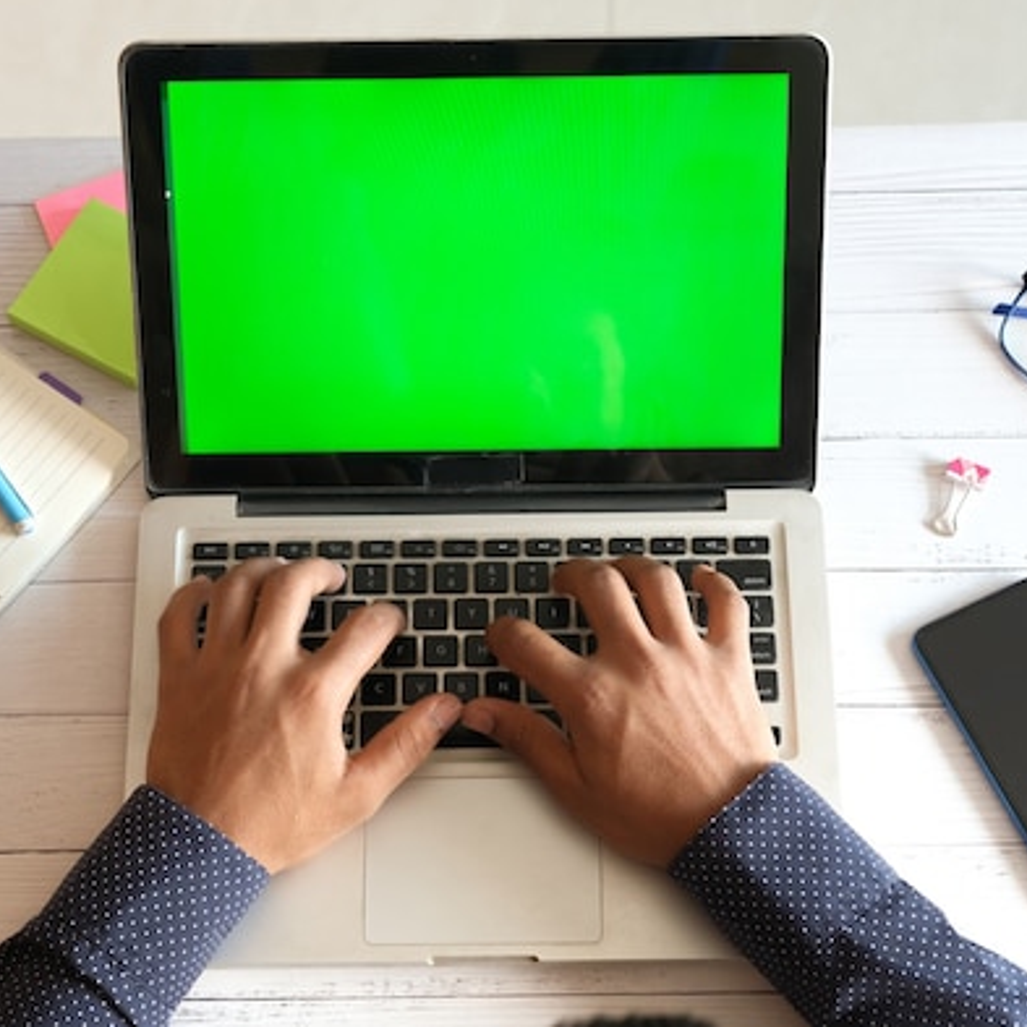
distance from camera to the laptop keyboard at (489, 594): 43.0 inches
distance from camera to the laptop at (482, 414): 43.5 inches
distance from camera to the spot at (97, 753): 42.8 inches
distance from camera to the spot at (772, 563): 43.3 inches
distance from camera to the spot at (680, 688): 41.2 inches
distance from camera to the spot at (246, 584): 42.5 inches
